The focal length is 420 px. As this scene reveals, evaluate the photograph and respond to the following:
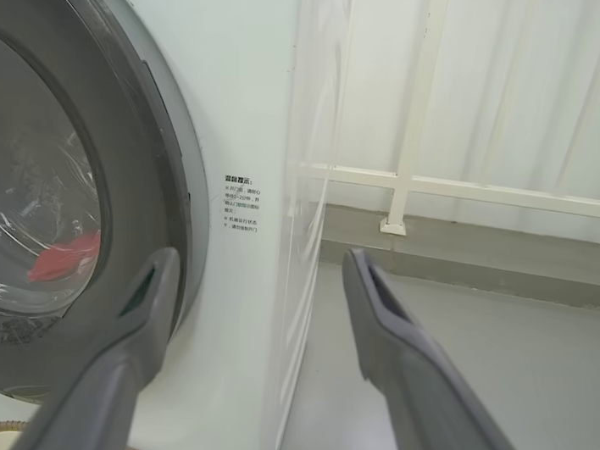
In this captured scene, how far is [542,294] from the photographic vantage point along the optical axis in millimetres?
1201

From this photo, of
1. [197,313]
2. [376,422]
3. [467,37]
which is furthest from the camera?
[467,37]

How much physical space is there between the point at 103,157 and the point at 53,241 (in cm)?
25.2

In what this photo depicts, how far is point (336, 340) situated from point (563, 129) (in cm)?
83.0

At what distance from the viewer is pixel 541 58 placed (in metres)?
1.091

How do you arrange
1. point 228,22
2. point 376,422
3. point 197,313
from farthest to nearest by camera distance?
point 376,422 → point 197,313 → point 228,22

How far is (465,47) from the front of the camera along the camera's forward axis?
110.6cm

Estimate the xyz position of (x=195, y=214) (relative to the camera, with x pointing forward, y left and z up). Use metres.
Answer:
(0.312, 0.081, 0.008)

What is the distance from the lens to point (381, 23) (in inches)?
41.97

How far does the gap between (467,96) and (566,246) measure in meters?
0.558

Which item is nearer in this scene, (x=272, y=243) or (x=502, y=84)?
(x=272, y=243)

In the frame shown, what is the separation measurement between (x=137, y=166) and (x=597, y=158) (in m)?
1.282

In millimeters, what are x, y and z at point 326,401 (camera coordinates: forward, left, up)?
(790, -45, -319)

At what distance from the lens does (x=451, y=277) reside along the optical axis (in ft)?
3.956

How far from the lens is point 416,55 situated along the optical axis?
1086mm

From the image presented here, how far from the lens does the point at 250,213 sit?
1.080ft

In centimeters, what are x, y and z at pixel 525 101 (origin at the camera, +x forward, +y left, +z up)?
(114.3, -59.0, 32.8)

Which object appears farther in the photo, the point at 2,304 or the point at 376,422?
the point at 376,422

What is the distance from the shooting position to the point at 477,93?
115.3cm

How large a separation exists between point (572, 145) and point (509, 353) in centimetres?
55.7

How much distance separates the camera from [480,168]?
124.2cm

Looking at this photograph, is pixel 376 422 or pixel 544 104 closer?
pixel 376 422

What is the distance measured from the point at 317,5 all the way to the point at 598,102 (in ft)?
3.642
